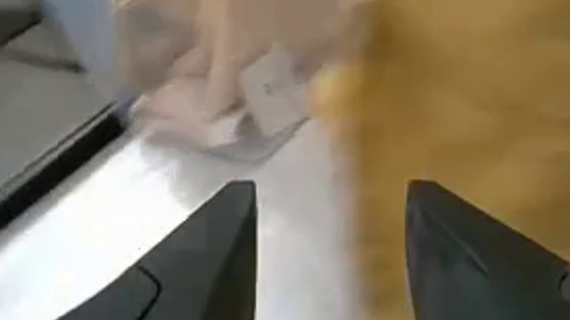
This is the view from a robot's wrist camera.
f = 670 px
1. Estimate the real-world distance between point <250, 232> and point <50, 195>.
40.1 cm
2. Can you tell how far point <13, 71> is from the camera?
354.9 cm
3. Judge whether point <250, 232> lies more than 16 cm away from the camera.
no
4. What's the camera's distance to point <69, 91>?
305.9 cm
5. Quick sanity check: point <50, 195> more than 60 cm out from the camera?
no
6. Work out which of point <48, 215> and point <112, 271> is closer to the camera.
point <112, 271>
